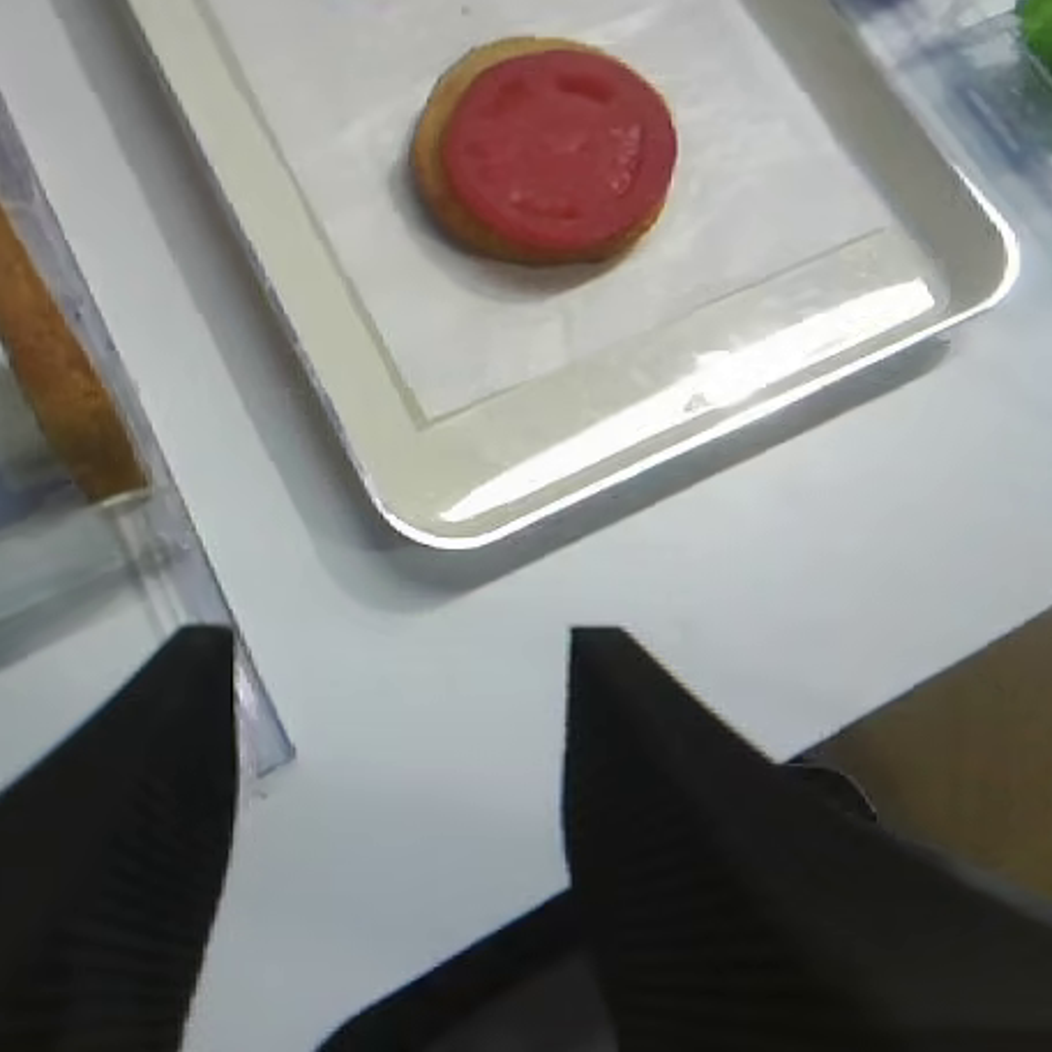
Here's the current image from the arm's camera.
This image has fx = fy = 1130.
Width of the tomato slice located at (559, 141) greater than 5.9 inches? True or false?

false

